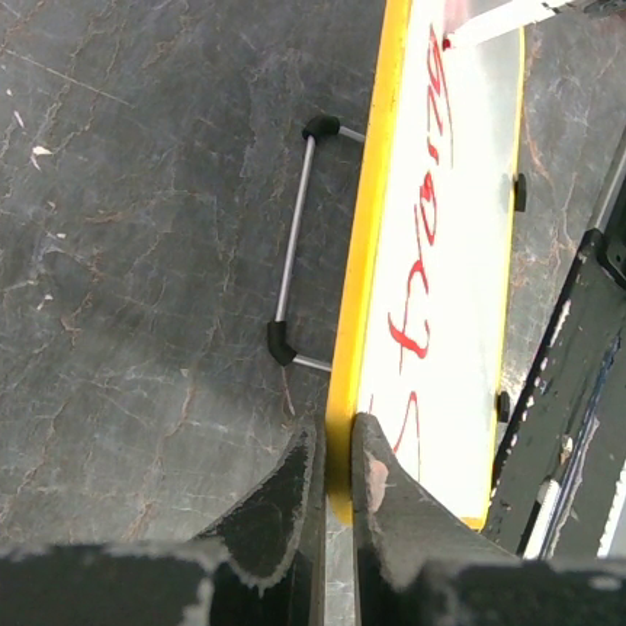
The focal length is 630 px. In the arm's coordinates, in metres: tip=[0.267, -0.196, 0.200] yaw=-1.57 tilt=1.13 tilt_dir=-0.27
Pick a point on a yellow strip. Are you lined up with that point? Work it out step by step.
Yellow strip: at (391, 54)
Where the gripper would land, going straight down: (155, 446)
Error right in the image: about 0.011 m
Error up in the image: about 0.097 m
Image right, in the arm's axes = (cos(yaw), sin(yaw)) = (cos(-1.57), sin(-1.57)) = (0.001, -1.000)
Image up, in the arm's axes = (-sin(yaw), cos(yaw)) = (1.000, 0.001)
Move = error right * image right + error up * image up = 0.011 * (0.001, -1.000) + 0.097 * (1.000, 0.001) = (0.097, -0.011) m
New position = tip + move = (0.267, -0.196) + (0.097, -0.011) = (0.364, -0.207) m
Length of the move = sqrt(0.097^2 + (-0.011)^2) = 0.098 m
Lined up (within 0.02 m)? 0.098 >= 0.02, so no
